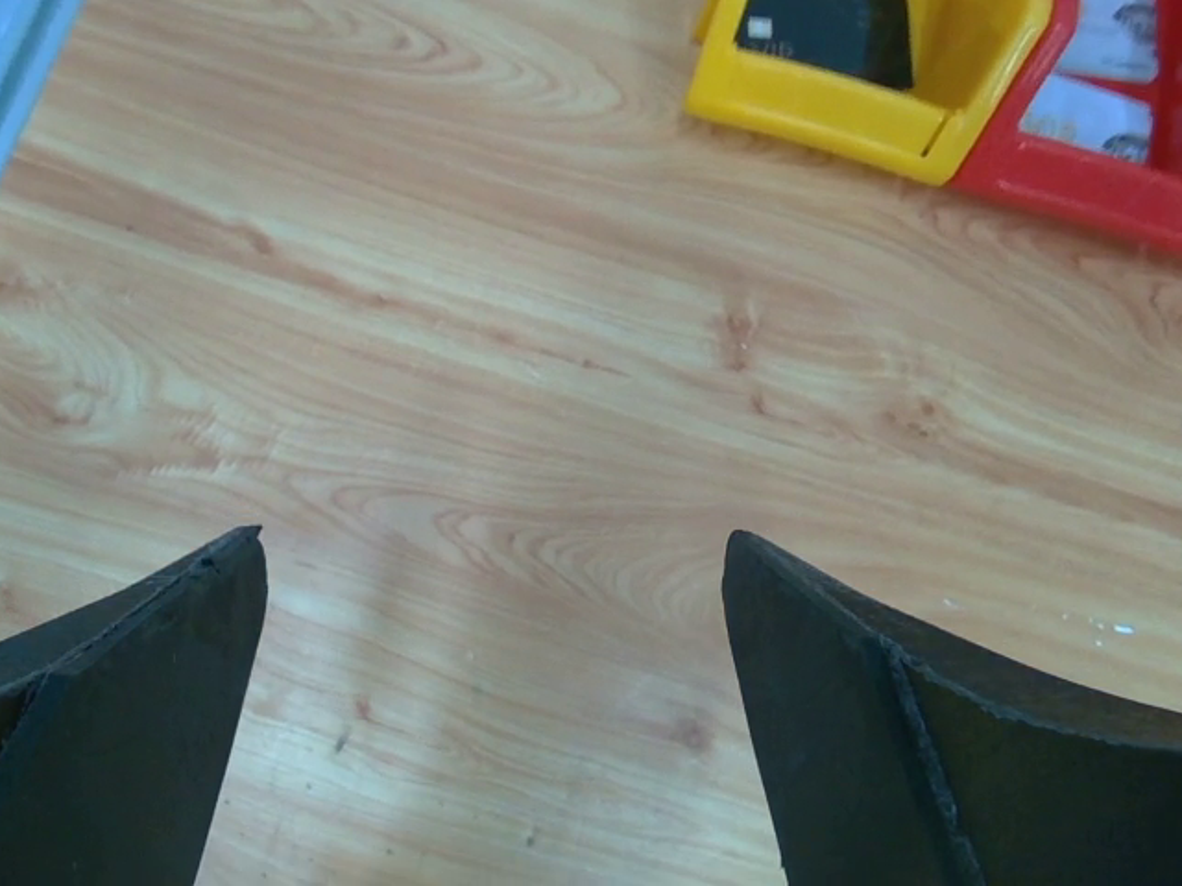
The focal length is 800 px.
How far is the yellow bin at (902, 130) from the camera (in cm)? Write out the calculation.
True size ≈ 12.2 cm
Edges: (689, 92), (1003, 92)
Size in the image = 1003 - 689 = 314 px
Depth = focal length · true size / size in the image = 800 · 12.2 / 314 = 31.1 cm
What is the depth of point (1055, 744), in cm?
6.1
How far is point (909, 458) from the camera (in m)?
0.347
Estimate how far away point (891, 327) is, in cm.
35.7
